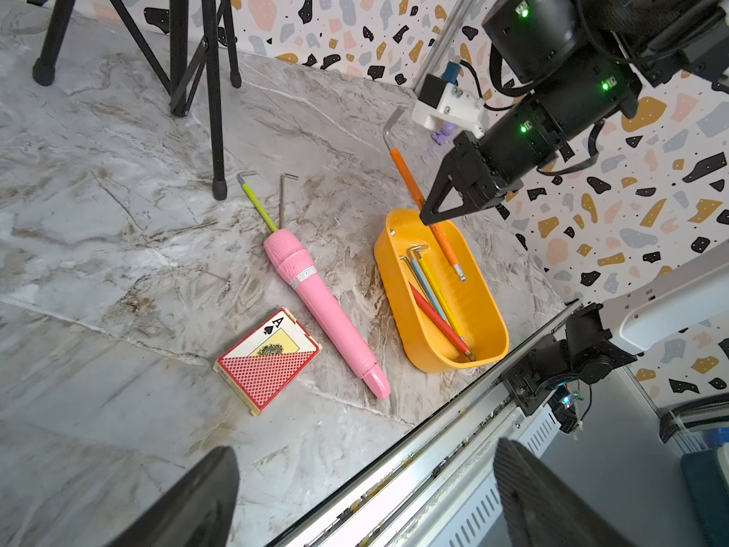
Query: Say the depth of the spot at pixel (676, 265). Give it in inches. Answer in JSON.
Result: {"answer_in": 24.2}
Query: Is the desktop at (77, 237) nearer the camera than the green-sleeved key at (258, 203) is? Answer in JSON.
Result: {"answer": true}
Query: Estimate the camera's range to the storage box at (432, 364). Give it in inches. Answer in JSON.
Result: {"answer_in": 15.4}
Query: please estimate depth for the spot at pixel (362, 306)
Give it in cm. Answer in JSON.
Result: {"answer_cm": 43.3}
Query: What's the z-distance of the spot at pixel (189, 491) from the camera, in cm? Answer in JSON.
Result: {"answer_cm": 7.2}
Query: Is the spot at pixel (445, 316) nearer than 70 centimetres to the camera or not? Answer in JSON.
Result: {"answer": true}
